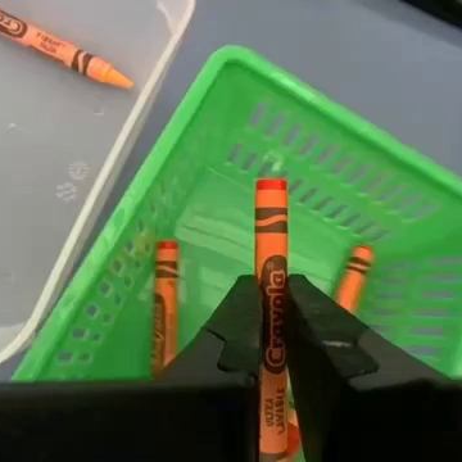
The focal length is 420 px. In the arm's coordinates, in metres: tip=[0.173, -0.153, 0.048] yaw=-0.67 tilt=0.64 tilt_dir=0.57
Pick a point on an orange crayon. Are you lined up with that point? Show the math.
Orange crayon: pixel (270, 194)
Spot straight below the gripper: (231, 313)
Offset right in the picture ≈ -0.006 m (measured in the arm's xy plane; from this camera angle, the point appears right of the landing spot)
Offset up in the picture ≈ 0.025 m
Picture right, in the arm's axes = (cos(yaw), sin(yaw)) = (cos(-0.67), sin(-0.67)) = (0.784, -0.621)
Picture up, in the arm's axes = (-sin(yaw), cos(yaw)) = (0.621, 0.784)
Move = offset right × picture right + offset up × picture up = -0.006 × (0.784, -0.621) + 0.025 × (0.621, 0.784) = (0.011, 0.023) m
Goal = tip + move = (0.173, -0.153) + (0.011, 0.023) = (0.184, -0.130) m
Length of the move = √(0.011² + 0.023²) = 0.025 m
Lined up (within 0.02 m)? 0.025 ≥ 0.02, so no
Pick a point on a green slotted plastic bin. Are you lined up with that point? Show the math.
Green slotted plastic bin: pixel (256, 127)
Spot straight below the gripper: (231, 313)
Offset right in the picture ≈ 0.002 m
Offset up in the picture ≈ 0.064 m
Picture right, in the arm's axes = (cos(yaw), sin(yaw)) = (cos(-0.67), sin(-0.67)) = (0.784, -0.621)
Picture up, in the arm's axes = (-sin(yaw), cos(yaw)) = (0.621, 0.784)
Move = offset right × picture right + offset up × picture up = 0.002 × (0.784, -0.621) + 0.064 × (0.621, 0.784) = (0.041, 0.049) m
Goal = tip + move = (0.173, -0.153) + (0.041, 0.049) = (0.214, -0.104) m
Length of the move = √(0.041² + 0.049²) = 0.064 m
Lined up (within 0.02 m)? 0.064 ≥ 0.02, so no
